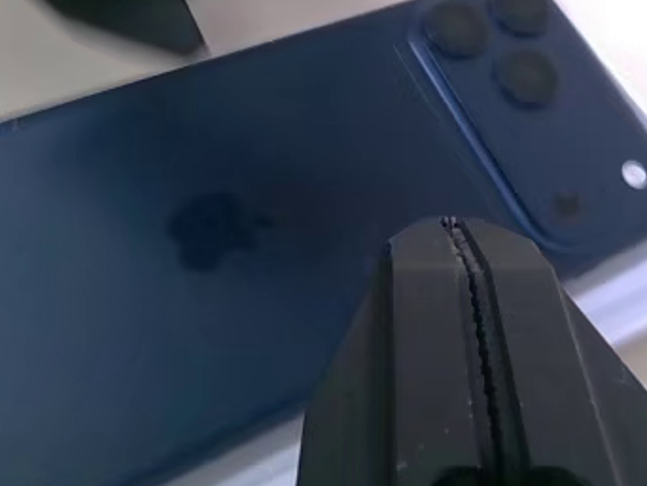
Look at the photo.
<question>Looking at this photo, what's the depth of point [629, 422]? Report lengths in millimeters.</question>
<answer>It's 62 mm away.</answer>
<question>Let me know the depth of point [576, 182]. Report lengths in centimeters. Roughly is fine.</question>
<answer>16 cm from the camera.</answer>
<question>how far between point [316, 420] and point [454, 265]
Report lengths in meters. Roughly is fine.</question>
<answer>Roughly 0.02 m in a straight line.</answer>
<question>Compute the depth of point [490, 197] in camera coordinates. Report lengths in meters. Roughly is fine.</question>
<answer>Estimated at 0.16 m.</answer>
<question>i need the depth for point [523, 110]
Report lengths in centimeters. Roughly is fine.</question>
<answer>Maybe 17 cm.</answer>
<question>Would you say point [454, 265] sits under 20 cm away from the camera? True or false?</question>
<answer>true</answer>
